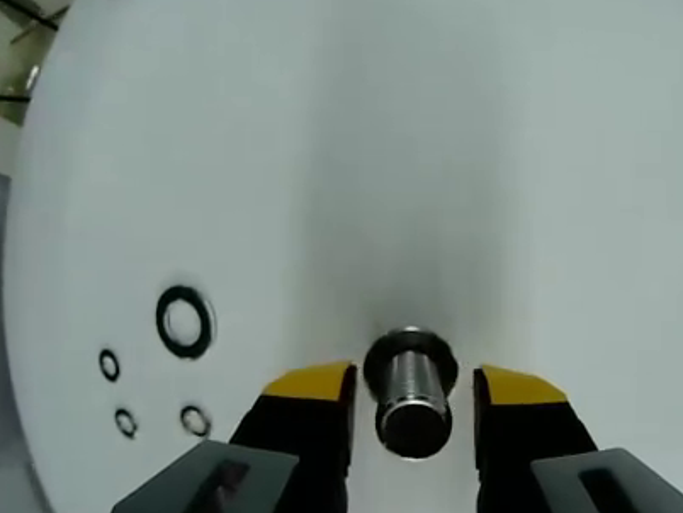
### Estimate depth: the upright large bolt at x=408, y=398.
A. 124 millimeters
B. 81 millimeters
B. 81 millimeters

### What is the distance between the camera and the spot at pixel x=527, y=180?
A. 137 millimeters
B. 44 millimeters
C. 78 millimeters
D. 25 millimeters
A. 137 millimeters

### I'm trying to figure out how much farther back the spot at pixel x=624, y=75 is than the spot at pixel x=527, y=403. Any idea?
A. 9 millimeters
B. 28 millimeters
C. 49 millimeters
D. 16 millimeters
C. 49 millimeters

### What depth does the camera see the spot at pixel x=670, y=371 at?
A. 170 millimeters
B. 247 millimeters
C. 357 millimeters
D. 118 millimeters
D. 118 millimeters

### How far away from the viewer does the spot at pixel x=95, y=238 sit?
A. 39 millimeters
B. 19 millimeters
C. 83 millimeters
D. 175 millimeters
D. 175 millimeters

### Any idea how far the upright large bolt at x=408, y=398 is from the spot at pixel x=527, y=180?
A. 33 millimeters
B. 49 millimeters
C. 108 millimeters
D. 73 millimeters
C. 108 millimeters

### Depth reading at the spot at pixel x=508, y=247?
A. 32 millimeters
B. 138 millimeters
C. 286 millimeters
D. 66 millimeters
B. 138 millimeters

